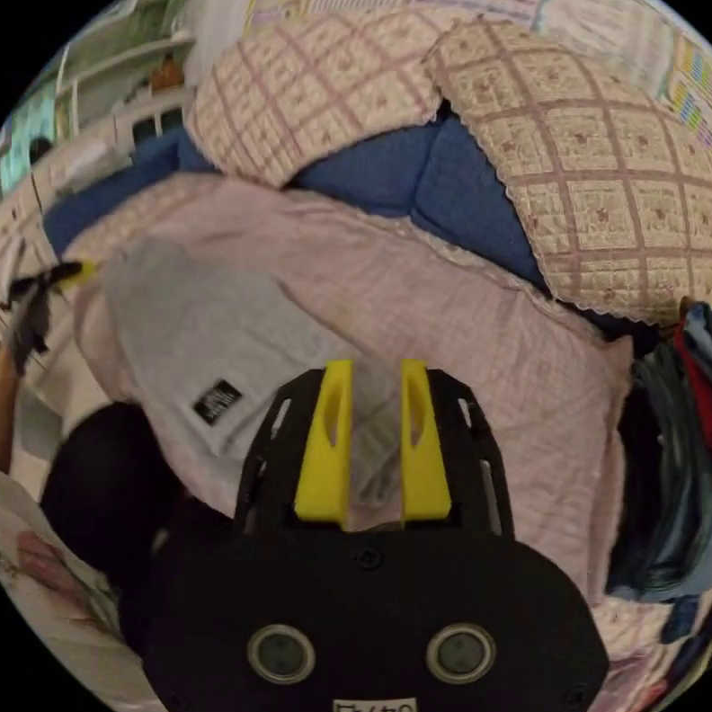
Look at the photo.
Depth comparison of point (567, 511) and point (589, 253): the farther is point (589, 253).
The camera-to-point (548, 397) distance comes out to 37.1cm.
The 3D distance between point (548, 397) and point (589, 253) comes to 34.5cm.
